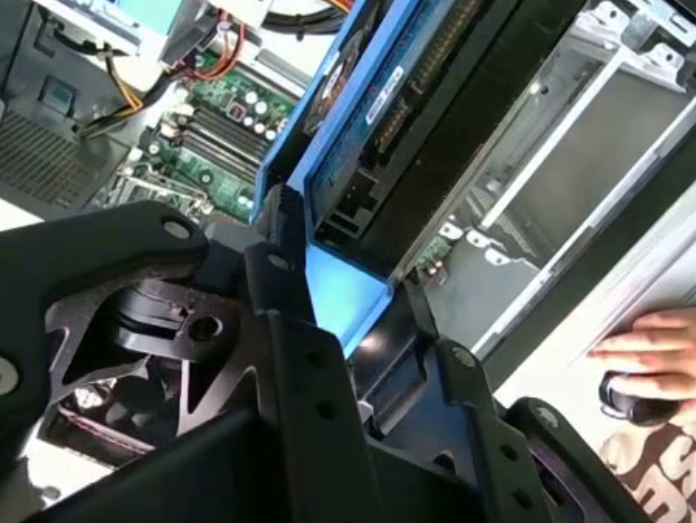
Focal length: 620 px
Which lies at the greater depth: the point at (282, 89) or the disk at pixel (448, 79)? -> The point at (282, 89).
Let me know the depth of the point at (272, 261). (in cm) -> 12.0 cm.
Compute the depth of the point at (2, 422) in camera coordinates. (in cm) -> 6.0 cm.
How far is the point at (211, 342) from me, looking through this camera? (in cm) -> 11.2 cm.
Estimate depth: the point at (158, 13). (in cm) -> 26.7 cm.
